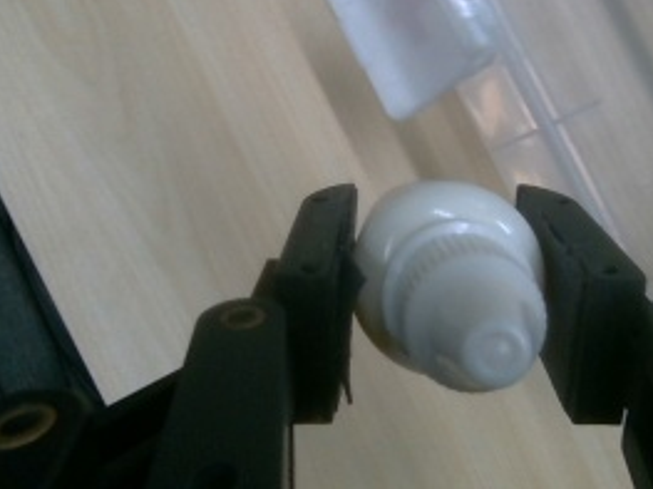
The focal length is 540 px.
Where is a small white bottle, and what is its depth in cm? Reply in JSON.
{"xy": [453, 279], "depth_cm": 7.2}
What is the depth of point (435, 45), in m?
0.183
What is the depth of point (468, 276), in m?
0.072
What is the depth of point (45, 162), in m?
0.247
